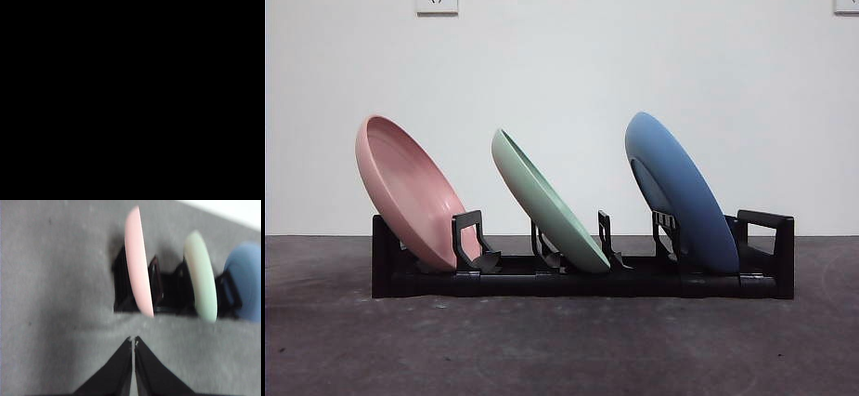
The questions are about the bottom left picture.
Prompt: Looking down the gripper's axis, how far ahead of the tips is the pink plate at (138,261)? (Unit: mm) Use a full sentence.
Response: The approach-axis offset between the TCP and the pink plate at (138,261) is 167 millimetres.

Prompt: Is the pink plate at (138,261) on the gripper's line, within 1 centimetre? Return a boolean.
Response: False

